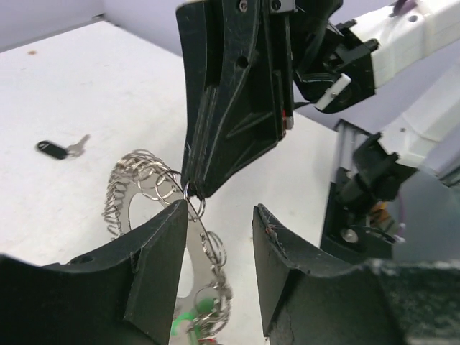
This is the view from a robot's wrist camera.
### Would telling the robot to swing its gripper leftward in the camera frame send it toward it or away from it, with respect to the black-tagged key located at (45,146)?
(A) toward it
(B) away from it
(A) toward it

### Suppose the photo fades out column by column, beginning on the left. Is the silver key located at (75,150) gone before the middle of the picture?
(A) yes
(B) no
(A) yes

